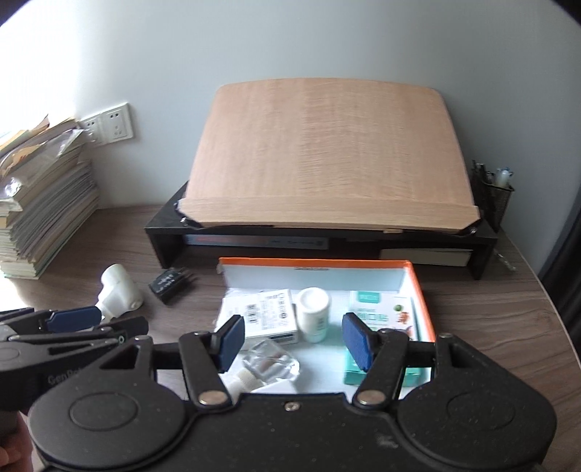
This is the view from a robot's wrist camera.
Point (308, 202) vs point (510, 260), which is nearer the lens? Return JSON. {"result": "point (308, 202)"}
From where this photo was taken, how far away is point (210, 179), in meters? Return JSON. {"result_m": 0.344}
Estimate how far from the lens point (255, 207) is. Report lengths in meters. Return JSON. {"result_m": 0.308}
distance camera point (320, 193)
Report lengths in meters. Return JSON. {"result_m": 0.320}
